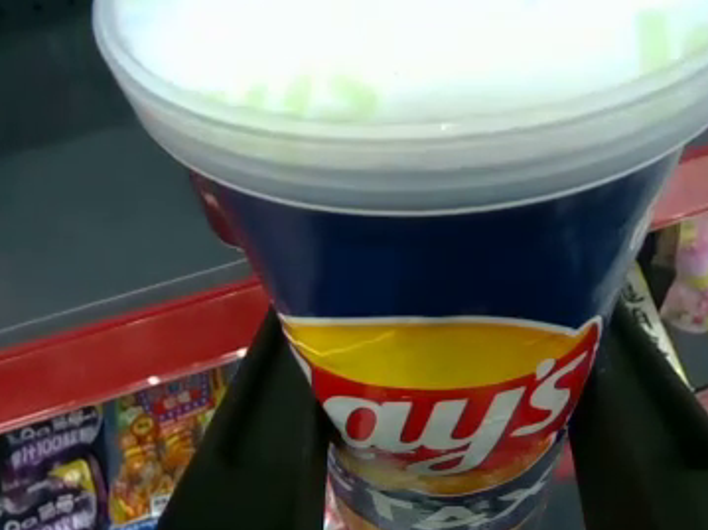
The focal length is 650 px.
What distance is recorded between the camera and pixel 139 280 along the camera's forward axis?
321mm

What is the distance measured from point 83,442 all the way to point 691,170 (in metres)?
0.646

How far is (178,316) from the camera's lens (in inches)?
12.30

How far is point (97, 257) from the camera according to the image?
0.336 meters

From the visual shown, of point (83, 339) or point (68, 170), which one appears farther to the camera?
point (68, 170)

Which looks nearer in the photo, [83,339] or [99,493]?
[83,339]

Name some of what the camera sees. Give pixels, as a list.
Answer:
- clear plastic lid [434,190]

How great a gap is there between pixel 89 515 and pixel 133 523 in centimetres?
5.8

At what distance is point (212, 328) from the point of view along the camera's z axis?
31.9 cm

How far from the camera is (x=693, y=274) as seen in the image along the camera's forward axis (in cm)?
69.3

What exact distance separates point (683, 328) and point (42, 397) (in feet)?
2.299

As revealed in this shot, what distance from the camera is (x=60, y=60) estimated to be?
0.467m

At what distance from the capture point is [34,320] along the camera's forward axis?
31.0cm

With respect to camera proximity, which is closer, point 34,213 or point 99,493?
point 34,213

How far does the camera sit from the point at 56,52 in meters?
0.475

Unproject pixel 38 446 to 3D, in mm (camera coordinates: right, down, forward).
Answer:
(-347, 201, 710)

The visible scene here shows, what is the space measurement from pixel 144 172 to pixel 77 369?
12.3 cm

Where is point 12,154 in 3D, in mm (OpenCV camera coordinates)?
(-206, -66, 401)
